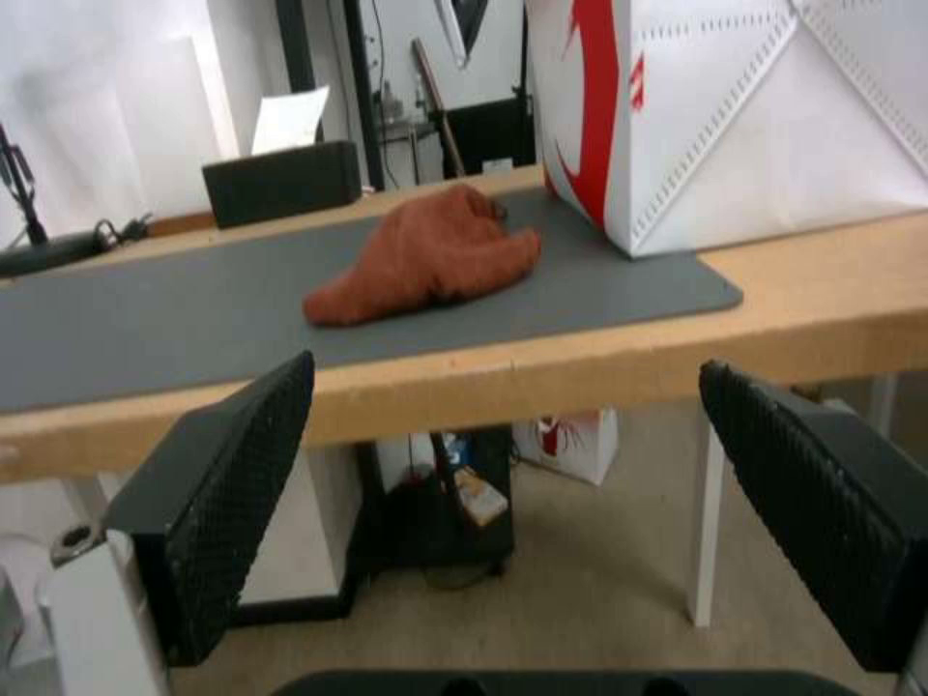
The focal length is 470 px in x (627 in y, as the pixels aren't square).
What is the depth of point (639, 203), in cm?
29.3
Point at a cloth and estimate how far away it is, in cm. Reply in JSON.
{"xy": [443, 247], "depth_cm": 28.5}
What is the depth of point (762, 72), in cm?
27.8
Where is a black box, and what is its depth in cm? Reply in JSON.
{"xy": [314, 177], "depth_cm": 78.1}
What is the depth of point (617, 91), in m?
0.293
